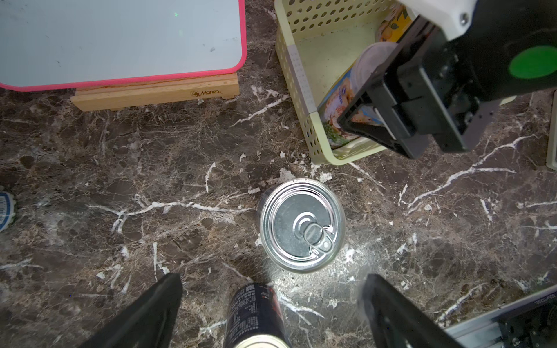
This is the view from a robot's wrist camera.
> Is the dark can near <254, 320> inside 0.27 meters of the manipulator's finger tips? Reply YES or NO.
YES
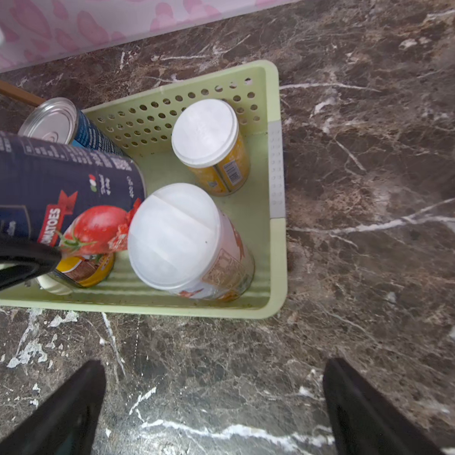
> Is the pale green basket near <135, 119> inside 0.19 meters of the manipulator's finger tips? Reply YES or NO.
NO
